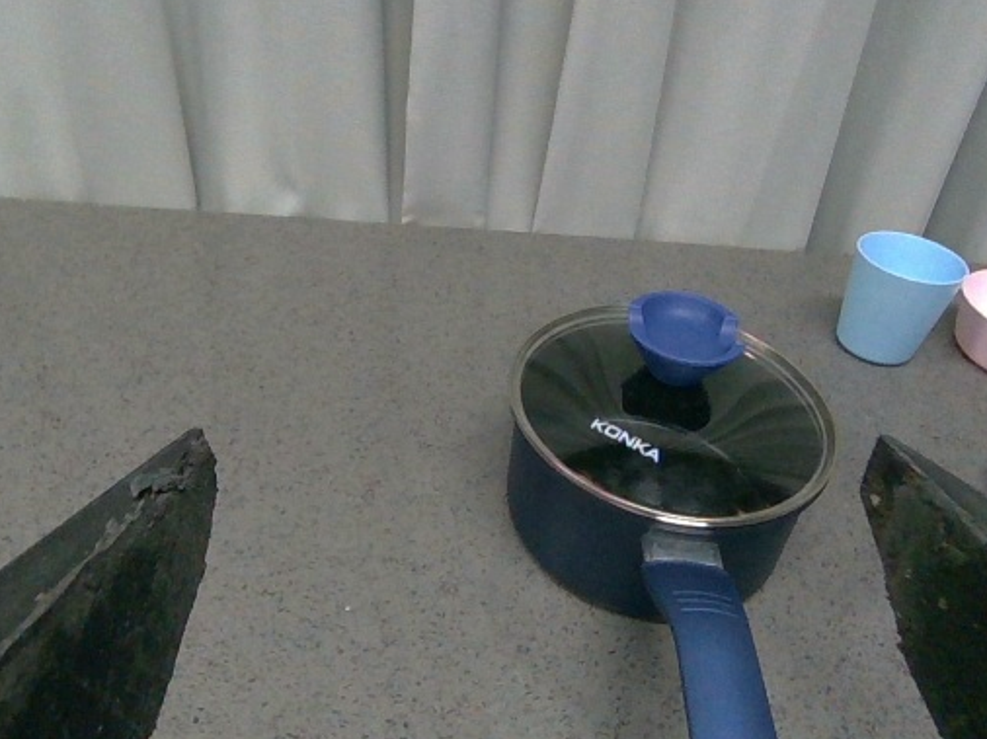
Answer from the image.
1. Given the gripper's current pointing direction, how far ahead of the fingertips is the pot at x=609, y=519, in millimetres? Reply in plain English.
Around 185 millimeters forward.
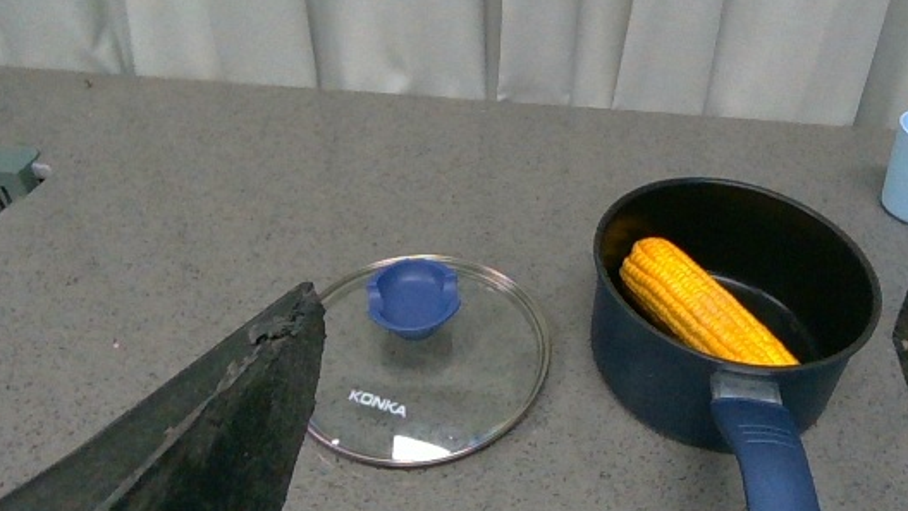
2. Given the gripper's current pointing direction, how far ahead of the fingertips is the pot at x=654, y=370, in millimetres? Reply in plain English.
Around 195 millimeters forward.
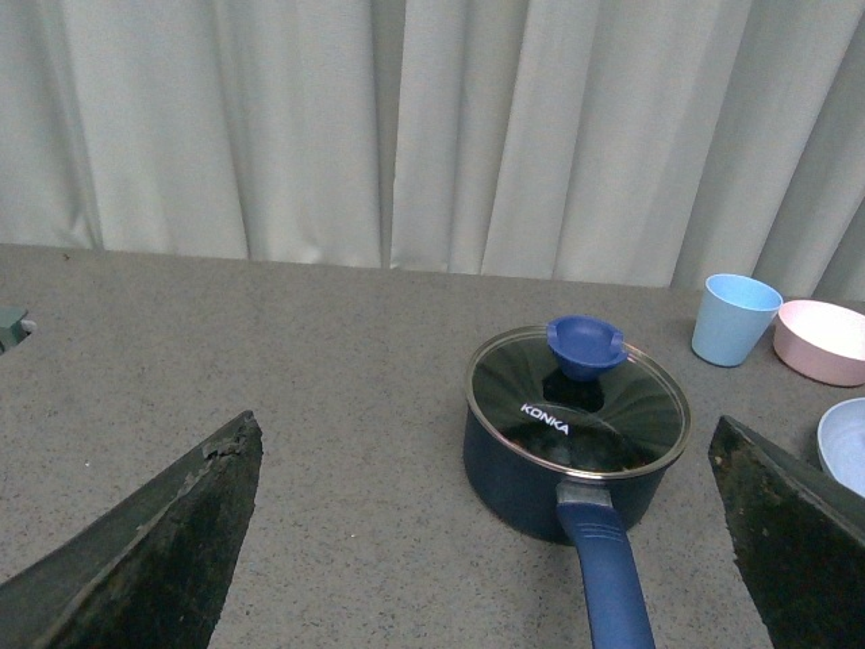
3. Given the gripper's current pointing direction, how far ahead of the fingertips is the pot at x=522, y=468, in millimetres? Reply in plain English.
Around 189 millimeters forward.
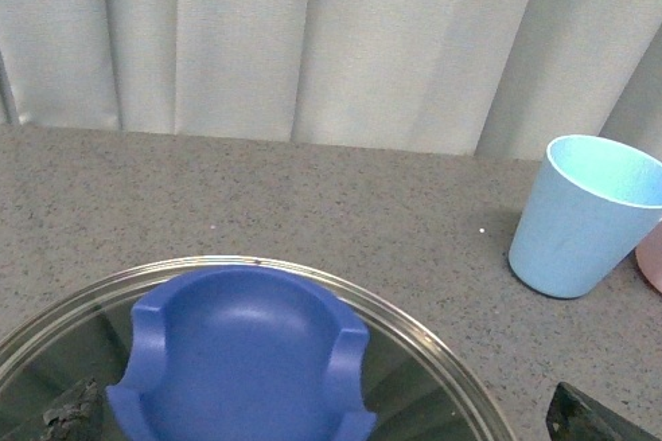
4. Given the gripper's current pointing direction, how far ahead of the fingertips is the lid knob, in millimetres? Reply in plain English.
Around 17 millimeters forward.
